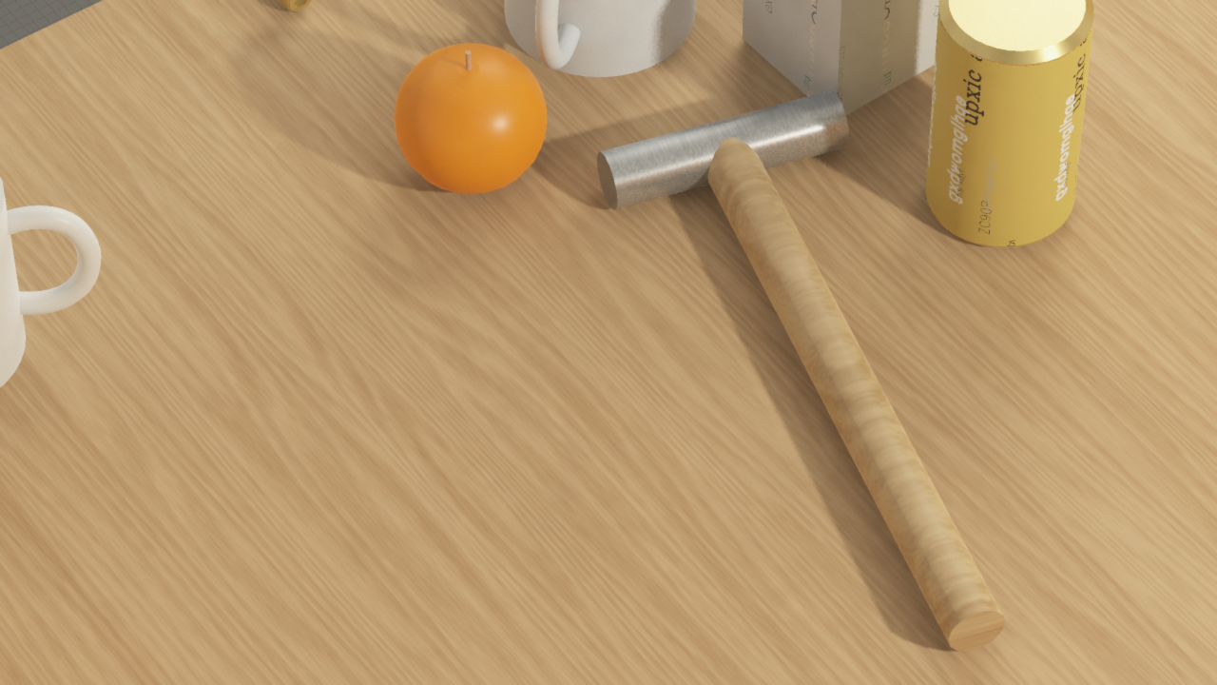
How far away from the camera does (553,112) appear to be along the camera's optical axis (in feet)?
6.778

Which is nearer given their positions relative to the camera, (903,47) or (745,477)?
(745,477)

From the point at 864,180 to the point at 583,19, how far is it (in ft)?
0.479

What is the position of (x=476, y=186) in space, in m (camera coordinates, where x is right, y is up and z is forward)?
(-0.058, 0.068, 2.007)

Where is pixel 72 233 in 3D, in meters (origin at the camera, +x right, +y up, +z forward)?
(-0.226, 0.046, 1.925)

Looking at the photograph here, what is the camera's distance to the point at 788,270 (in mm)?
1968

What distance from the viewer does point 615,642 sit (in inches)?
73.51

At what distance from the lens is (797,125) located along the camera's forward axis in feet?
6.648

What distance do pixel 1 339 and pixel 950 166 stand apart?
16.35 inches

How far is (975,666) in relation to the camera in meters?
1.858

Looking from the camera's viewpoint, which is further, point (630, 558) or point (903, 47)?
point (903, 47)

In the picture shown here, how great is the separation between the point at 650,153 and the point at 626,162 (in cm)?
1.2

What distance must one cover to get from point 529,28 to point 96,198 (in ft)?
0.695

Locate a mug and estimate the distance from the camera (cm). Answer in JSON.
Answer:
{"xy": [44, 299], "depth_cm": 195.8}

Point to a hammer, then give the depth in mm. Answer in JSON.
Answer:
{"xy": [816, 327], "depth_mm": 1947}

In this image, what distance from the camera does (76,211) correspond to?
2.027 m

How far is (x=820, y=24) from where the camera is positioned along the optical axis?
2.029 m

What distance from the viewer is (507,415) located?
1948 mm
